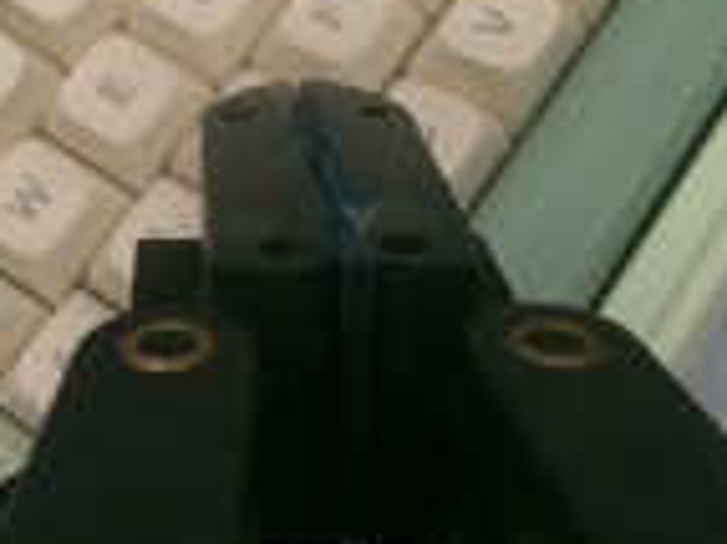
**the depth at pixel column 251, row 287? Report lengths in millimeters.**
About 84 mm.

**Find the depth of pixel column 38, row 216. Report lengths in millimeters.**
About 138 mm from the camera.

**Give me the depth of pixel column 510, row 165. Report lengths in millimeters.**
About 140 mm.

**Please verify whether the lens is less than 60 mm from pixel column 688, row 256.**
no

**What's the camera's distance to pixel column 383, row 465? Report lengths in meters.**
Pixel column 383, row 465 sits about 0.088 m away.

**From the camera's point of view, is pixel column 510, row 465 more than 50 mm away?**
yes

